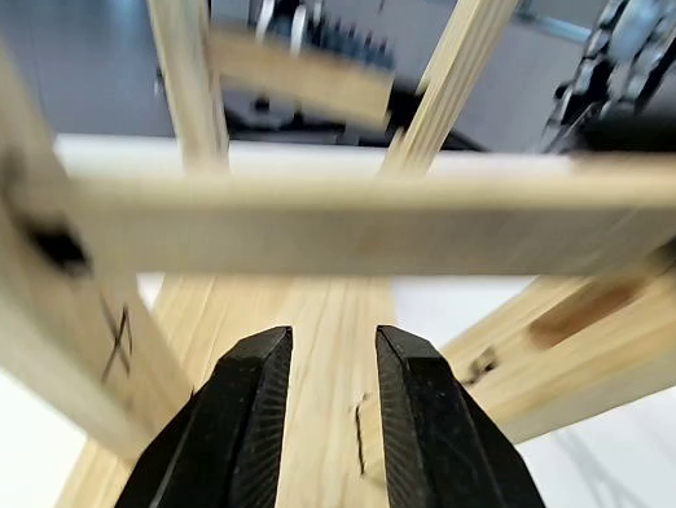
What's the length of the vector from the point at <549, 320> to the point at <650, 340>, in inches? approximately 0.9 inches
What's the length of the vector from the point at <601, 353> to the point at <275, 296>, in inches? approximately 7.2 inches
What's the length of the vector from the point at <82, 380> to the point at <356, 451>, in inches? approximately 4.7 inches
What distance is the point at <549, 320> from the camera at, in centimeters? approximately 9.6 centimeters
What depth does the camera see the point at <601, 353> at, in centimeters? approximately 8.5 centimeters
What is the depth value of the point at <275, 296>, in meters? approximately 0.239 meters
